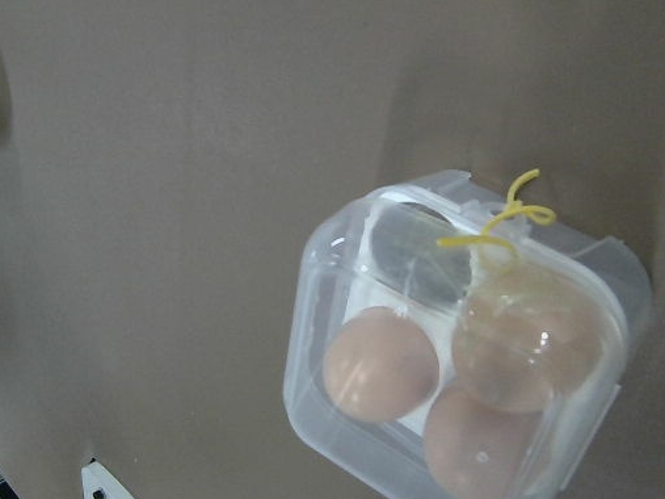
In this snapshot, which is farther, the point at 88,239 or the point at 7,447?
the point at 7,447

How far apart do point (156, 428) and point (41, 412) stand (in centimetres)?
27.9

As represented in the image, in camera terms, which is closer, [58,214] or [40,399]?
[58,214]

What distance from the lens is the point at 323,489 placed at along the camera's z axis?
0.355 m

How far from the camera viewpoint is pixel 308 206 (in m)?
0.288

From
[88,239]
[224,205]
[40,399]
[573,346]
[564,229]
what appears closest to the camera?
[573,346]

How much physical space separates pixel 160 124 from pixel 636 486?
0.959 ft

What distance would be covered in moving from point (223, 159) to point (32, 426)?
0.577m

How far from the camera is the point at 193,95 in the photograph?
12.60 inches

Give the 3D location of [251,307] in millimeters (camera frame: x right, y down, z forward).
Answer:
(-46, 33, 346)

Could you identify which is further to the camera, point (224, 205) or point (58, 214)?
point (58, 214)

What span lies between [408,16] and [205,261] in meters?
0.199

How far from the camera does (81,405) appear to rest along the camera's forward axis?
0.587 metres

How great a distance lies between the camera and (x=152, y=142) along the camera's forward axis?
1.181ft

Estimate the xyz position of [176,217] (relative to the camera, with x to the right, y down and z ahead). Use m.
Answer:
(-0.095, -0.020, 0.369)

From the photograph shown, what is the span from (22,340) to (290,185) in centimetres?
49.5

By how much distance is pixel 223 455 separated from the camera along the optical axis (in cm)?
42.4

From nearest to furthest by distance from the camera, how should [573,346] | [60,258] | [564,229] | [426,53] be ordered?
1. [573,346]
2. [564,229]
3. [426,53]
4. [60,258]

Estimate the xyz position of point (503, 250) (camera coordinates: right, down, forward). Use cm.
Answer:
(5.3, 0.0, 18.9)

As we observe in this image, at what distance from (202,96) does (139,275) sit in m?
0.161

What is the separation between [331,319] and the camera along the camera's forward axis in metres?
0.255

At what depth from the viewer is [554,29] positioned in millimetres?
188

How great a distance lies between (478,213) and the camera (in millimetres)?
190
